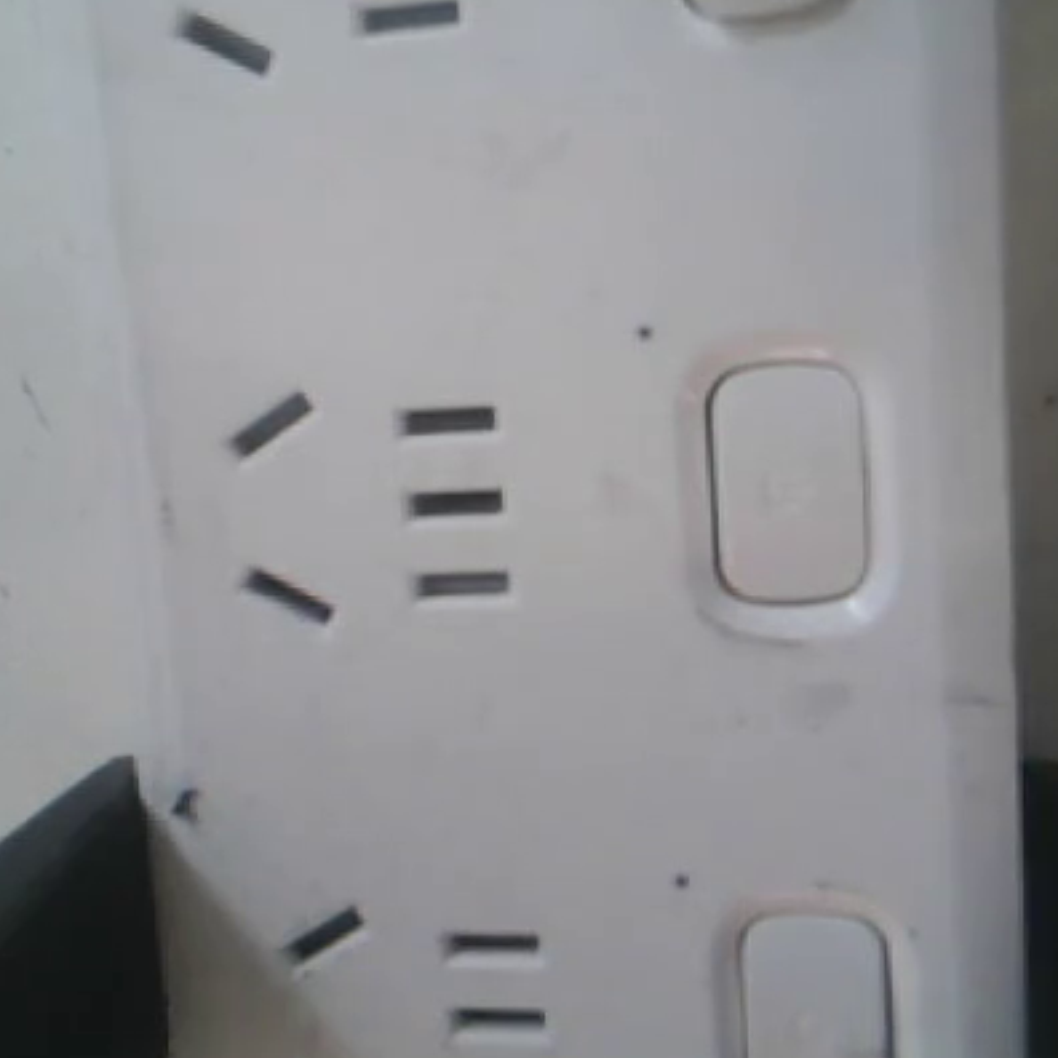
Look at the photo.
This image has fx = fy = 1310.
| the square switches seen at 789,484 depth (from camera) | 3.4 in |
